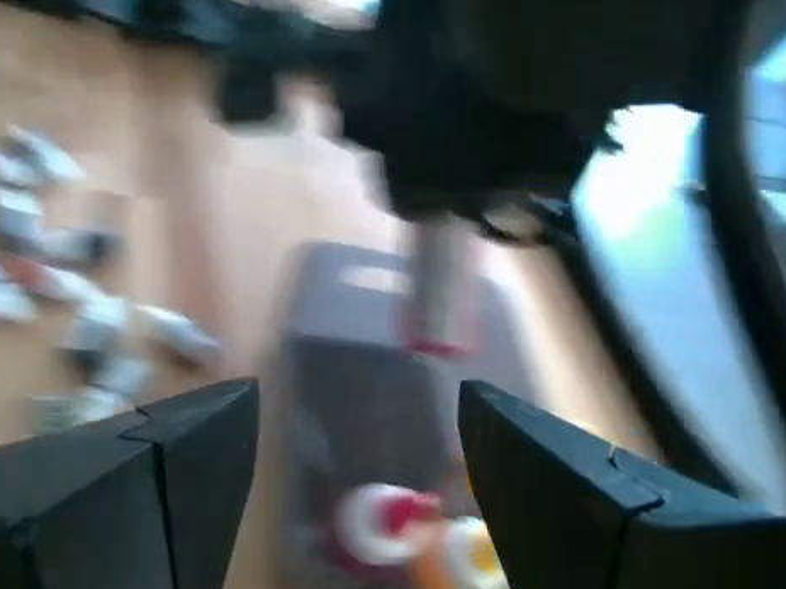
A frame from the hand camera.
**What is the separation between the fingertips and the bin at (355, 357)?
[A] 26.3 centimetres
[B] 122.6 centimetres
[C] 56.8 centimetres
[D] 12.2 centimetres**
[A] 26.3 centimetres

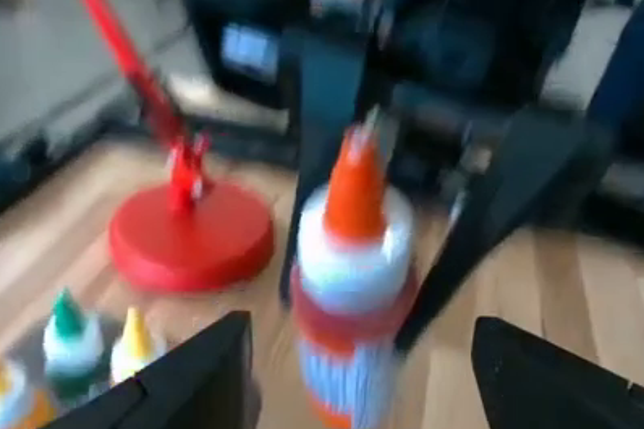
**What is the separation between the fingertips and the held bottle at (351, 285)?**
1.5 centimetres

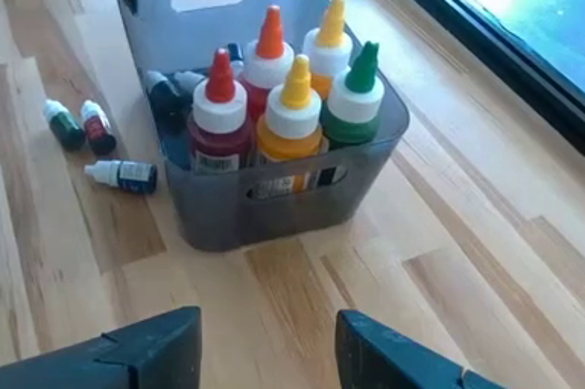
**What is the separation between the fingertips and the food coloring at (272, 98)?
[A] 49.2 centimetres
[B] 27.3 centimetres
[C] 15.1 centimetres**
[C] 15.1 centimetres

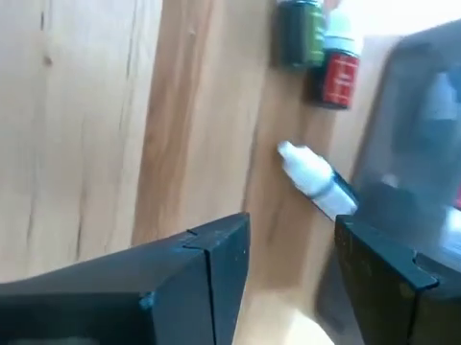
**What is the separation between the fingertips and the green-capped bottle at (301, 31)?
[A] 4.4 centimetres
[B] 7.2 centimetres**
[B] 7.2 centimetres

